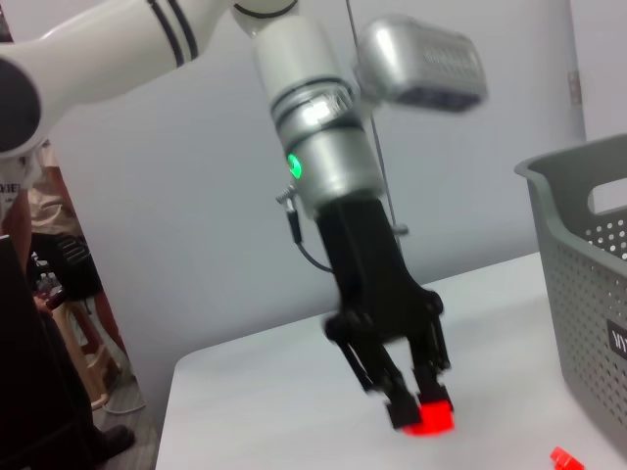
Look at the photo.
Pixel (22, 393) is how far from the camera?
62.1 cm
Pixel (157, 374) is how far from the camera?
80.6 cm
Pixel (609, 97) is how far from the camera?
71.4 cm
Pixel (123, 331) is how far from the camera?
79.0 cm
Pixel (501, 192) is how far from the camera?
81.7 cm
Pixel (377, 439) is how far from the camera?
50.2 cm
